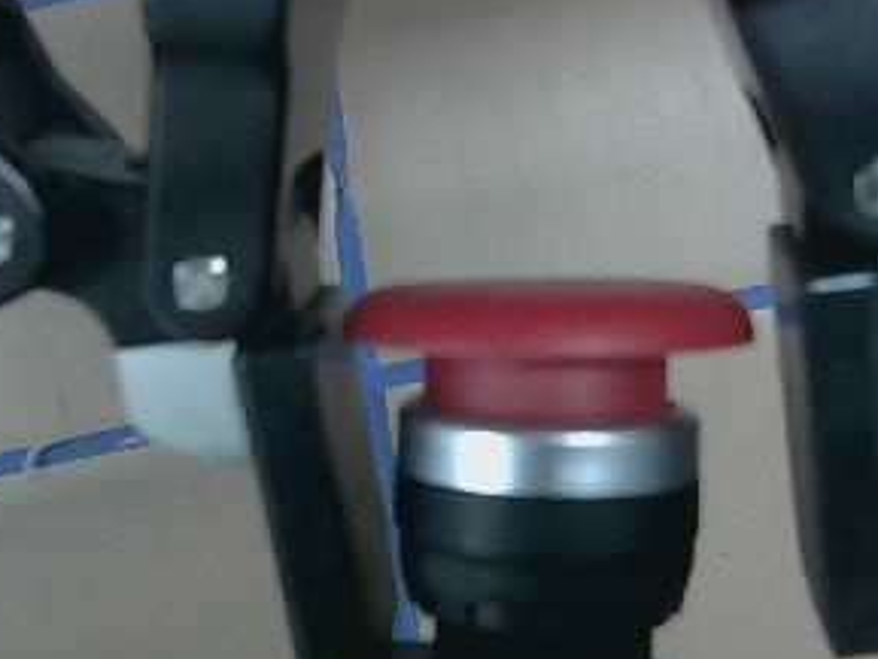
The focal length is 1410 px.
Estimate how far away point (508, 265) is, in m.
0.535
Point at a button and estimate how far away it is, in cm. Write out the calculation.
Position in the image: (545, 323)
Edge pixels: (549, 280), (549, 426)
Size in the image = 426 - 280 = 146 px
Physical size ≈ 1.3 cm
Depth = focal length · physical size / size in the image = 1410 · 1.3 / 146 = 12.6 cm
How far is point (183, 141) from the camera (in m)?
0.118
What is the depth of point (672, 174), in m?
0.540
